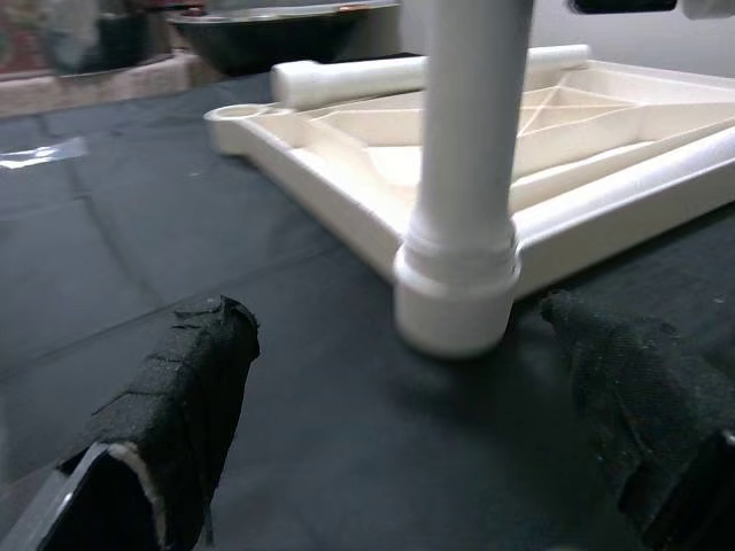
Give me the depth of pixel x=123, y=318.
23.3 cm

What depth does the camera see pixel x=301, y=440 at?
17.0 cm

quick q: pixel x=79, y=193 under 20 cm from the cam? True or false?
False

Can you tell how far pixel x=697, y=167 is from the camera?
26.0 cm

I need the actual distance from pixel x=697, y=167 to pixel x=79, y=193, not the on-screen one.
42.6 cm

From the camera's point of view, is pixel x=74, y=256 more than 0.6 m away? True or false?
False

